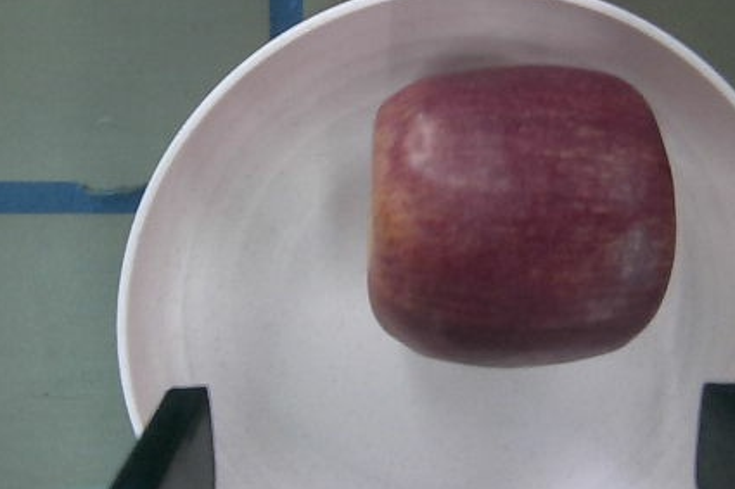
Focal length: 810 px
Q1. If the apple is the target, which direction of camera turn would correct the aim, left or right?
A1. right

Q2. To put the apple dead centre, is aiming the camera a bit more to the left the correct fix?
A2. no

